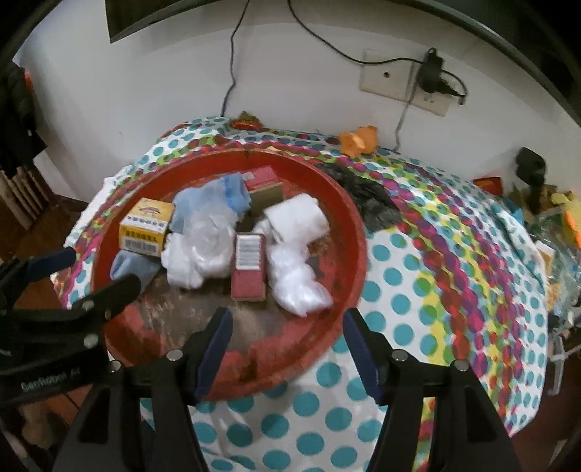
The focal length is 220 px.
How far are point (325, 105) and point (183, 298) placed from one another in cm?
40.8

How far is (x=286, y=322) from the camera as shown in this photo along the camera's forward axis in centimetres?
20.7

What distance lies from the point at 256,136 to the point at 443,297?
42.6 centimetres

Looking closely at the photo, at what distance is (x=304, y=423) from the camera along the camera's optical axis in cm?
15.2

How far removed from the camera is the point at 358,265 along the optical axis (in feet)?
0.65

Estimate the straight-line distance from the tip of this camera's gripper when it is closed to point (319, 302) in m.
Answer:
0.06

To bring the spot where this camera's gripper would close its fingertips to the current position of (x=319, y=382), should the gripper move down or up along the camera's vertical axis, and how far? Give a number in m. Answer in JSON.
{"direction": "down", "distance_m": 0.082}

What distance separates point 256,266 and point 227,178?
4.36 inches

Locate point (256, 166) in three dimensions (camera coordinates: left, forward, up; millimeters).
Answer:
(46, 323, 129)

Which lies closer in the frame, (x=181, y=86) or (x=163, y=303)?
(x=163, y=303)

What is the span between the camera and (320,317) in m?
0.21

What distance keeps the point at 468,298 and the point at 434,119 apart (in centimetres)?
32.5

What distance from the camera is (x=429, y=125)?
313 mm

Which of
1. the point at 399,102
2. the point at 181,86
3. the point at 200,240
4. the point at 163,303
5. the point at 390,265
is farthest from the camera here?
the point at 181,86

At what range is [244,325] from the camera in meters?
0.20

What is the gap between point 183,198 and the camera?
0.692 feet

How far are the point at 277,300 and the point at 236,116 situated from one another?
1.428 ft

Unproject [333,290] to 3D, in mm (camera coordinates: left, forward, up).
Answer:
(-48, 226, -42)

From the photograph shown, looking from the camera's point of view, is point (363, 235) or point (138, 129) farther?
point (138, 129)

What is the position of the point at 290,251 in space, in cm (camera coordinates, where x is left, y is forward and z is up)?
(-0.4, 20.9, -0.1)

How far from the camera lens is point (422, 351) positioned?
18.3cm

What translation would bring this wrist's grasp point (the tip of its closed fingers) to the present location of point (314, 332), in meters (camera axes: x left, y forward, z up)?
(-0.026, 0.072, -0.041)

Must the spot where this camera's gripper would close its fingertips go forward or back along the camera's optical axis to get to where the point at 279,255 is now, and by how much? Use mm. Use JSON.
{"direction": "forward", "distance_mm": 78}

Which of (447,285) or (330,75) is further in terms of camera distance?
(330,75)

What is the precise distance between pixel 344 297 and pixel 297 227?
8.2 centimetres

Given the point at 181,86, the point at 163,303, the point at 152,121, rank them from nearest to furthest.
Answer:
the point at 163,303
the point at 181,86
the point at 152,121

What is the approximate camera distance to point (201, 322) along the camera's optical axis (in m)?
0.20
